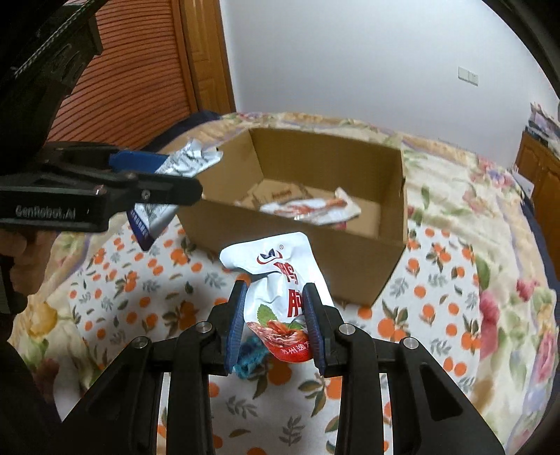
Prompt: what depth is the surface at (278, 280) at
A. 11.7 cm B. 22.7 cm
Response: A

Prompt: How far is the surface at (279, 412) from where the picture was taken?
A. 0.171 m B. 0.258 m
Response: A

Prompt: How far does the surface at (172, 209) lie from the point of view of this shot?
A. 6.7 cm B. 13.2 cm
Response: B

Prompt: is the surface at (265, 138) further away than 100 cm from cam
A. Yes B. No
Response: B

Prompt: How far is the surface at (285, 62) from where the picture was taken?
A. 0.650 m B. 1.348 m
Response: B

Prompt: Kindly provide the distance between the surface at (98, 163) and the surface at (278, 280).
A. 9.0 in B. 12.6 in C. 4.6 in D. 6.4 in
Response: D

